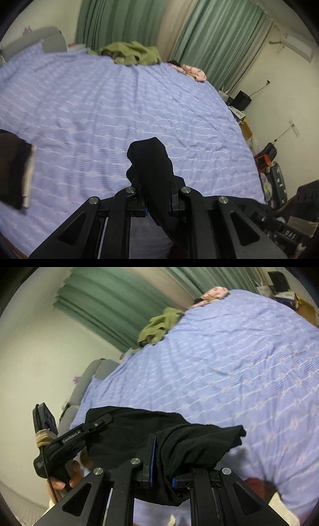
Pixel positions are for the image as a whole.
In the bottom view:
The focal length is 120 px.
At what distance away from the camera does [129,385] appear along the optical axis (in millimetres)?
961

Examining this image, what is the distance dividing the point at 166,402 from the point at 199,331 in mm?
495

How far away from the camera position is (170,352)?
73.7cm

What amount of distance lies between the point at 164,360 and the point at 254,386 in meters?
0.557

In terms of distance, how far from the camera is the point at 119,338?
2.026m

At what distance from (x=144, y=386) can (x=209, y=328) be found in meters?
0.536

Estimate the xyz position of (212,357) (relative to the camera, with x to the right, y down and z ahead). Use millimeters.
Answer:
(220, -202, 472)

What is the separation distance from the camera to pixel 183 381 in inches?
20.89

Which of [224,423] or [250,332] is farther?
[250,332]

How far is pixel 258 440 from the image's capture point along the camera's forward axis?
0.229m

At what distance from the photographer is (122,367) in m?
1.309

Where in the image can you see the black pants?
(139, 426)

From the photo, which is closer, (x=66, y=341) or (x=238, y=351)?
(x=238, y=351)

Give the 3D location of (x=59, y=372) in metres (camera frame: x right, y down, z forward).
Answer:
(-1.474, -0.451, 1.283)

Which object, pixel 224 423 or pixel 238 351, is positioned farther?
pixel 238 351

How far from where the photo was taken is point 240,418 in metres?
0.293

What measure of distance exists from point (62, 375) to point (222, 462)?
198.3 centimetres

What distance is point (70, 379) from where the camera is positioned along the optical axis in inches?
55.16
